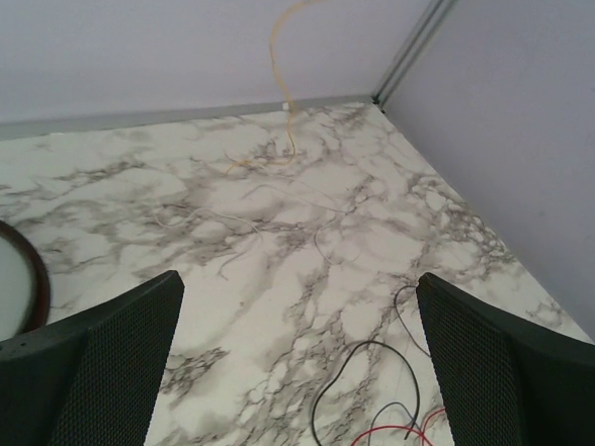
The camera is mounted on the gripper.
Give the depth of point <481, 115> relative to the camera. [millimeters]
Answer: 770 millimeters.
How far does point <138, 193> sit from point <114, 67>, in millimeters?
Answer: 168 millimeters.
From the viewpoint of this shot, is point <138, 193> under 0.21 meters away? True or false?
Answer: False.
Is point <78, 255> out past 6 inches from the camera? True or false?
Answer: True.
